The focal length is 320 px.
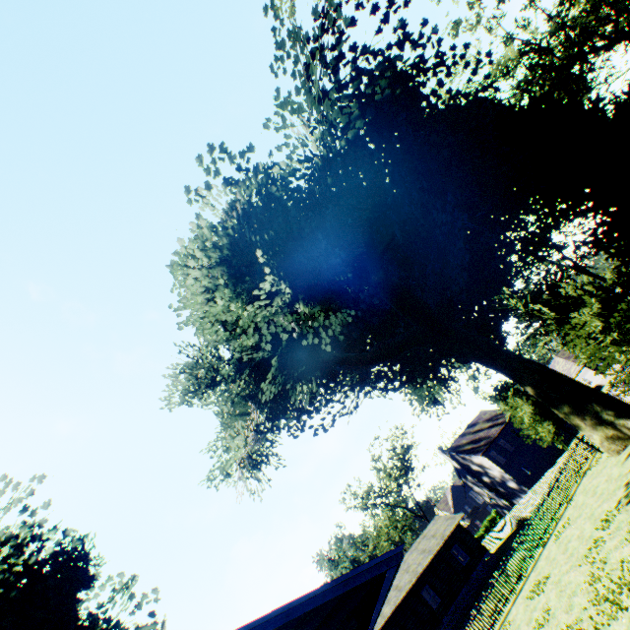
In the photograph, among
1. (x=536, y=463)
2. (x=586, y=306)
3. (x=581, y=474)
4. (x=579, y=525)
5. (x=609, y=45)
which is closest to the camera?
(x=586, y=306)

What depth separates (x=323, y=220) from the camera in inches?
882

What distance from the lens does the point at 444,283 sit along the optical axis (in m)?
20.3

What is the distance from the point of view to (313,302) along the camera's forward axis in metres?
17.0

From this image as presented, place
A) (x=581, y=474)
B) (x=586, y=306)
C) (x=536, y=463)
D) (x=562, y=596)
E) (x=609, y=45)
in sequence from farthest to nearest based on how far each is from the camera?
(x=536, y=463) > (x=609, y=45) > (x=581, y=474) > (x=562, y=596) > (x=586, y=306)

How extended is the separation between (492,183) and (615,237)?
10.0 metres

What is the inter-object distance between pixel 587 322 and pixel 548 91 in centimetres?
2397

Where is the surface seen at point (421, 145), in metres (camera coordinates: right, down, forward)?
(6.43, -10.23, 18.97)

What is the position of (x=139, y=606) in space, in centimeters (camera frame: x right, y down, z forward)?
(-1146, 1904, 2055)

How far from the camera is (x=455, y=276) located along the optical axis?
2088 cm

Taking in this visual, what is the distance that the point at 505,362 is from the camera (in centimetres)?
2228

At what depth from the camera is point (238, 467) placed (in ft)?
84.6

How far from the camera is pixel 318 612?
215 inches

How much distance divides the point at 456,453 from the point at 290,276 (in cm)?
4558

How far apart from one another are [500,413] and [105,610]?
5308 cm

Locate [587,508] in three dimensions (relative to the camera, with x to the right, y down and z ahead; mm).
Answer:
(14932, 10612, 17281)

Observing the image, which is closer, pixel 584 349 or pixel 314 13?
pixel 584 349

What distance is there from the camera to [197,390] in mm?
26500

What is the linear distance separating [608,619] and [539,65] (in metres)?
37.1

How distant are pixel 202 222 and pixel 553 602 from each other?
24092 mm

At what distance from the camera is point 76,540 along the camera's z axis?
12547mm

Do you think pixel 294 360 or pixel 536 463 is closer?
pixel 294 360

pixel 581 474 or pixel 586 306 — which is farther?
pixel 581 474
